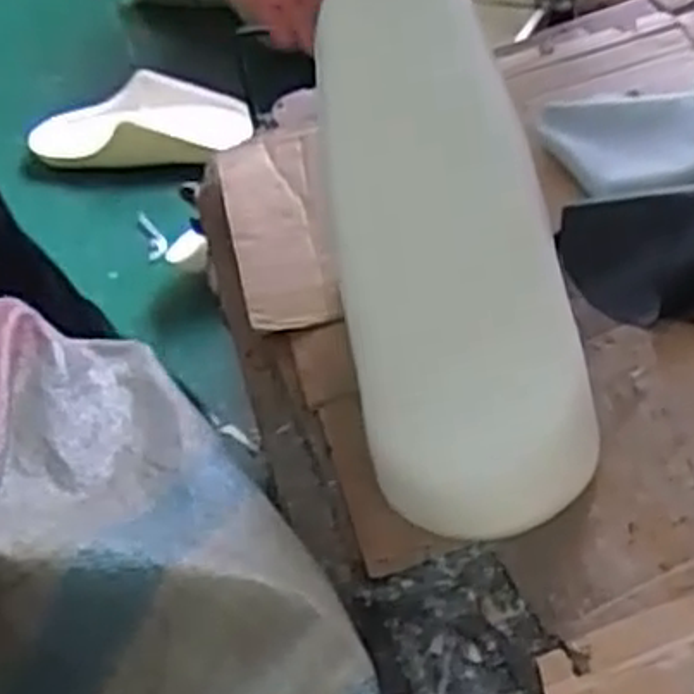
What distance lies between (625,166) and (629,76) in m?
0.148

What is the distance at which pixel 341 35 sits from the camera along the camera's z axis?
3.113ft

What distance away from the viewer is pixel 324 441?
0.869 metres

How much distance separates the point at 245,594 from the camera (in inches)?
28.66

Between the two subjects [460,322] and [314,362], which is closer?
[460,322]

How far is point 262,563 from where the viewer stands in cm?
76.0

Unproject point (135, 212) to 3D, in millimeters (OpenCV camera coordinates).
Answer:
(-394, -256, 2206)

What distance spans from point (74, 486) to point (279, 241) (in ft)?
0.954

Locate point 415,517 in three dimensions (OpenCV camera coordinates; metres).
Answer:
(0.050, 0.120, 0.770)

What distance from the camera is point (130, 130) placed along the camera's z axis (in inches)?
95.40

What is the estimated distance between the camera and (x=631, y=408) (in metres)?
0.804

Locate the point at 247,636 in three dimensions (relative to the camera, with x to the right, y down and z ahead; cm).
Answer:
(-6.1, 18.6, 72.1)

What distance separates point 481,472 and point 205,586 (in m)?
0.194

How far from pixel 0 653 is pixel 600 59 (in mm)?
744

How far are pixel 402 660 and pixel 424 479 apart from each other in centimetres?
12.1

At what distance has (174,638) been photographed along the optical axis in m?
0.727

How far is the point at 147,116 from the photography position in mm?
2424

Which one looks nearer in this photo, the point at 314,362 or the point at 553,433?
the point at 553,433

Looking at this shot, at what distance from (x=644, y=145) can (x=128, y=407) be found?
1.610 feet

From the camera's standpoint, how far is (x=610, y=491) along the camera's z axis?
2.512 ft
